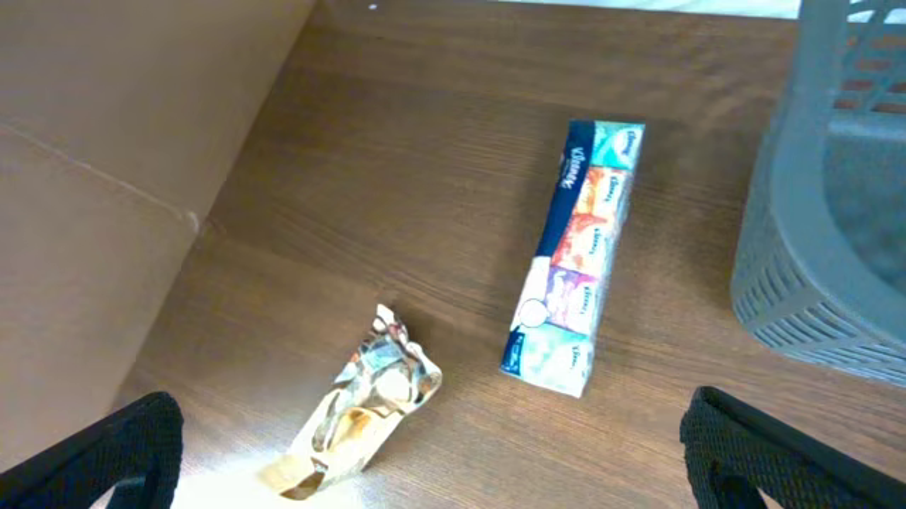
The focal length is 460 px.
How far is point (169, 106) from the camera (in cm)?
57.4
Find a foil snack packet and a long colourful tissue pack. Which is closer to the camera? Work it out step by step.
Foil snack packet: at (388, 381), depth ≈ 44.7 cm
Long colourful tissue pack: at (548, 354), depth ≈ 40.3 cm
Compare the depths: 40.3 < 44.7
Closer to the camera: long colourful tissue pack
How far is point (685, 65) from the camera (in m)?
0.521
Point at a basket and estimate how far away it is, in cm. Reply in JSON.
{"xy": [818, 270], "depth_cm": 17.3}
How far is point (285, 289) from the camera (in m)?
0.577
